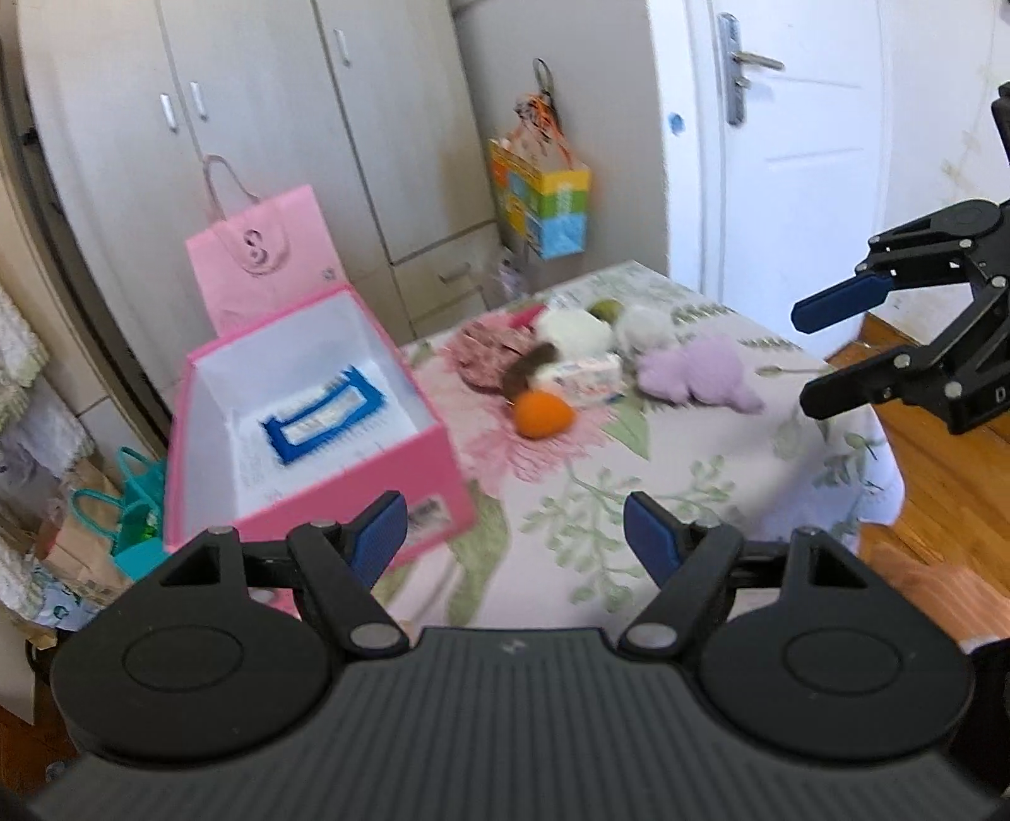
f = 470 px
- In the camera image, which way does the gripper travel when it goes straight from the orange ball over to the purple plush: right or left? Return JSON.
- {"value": "right"}
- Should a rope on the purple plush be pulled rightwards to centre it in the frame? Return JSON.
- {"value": "no"}
